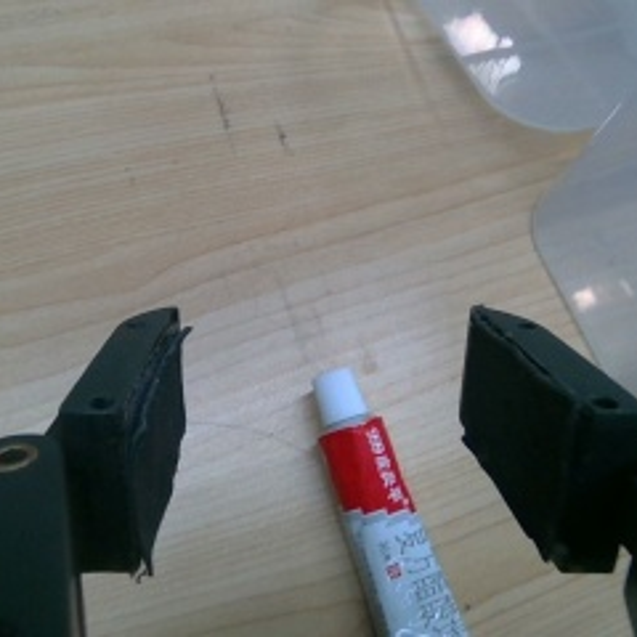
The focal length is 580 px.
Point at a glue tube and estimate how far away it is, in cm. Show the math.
Position in the image: (412, 606)
Edge pixels: (344, 523), (409, 499)
Apparent size = sqrt((409 - 344)^2 + (523 - 499)^2) = 69 px
Actual size: about 2.0 cm
Distance from the camera = focal length * actual size / apparent size = 580 * 2.0 / 69 = 16.8 cm
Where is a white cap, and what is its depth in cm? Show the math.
Position in the image: (338, 396)
Edge pixels: (331, 370), (346, 420)
Apparent size = sqrt((346 - 331)^2 + (420 - 370)^2) = 52 px
Actual size: about 1.7 cm
Distance from the camera = focal length * actual size / apparent size = 580 * 1.7 / 52 = 19.0 cm
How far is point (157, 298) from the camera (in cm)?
20.8
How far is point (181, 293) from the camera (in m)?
0.209
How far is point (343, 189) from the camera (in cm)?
23.1
